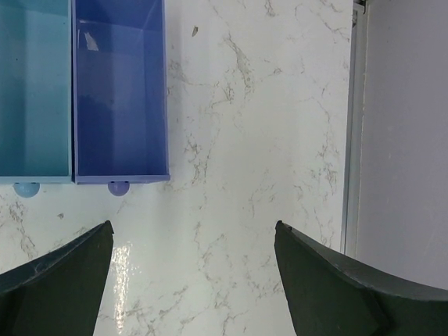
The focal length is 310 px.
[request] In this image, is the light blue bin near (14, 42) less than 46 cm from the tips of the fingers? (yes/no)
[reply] Yes
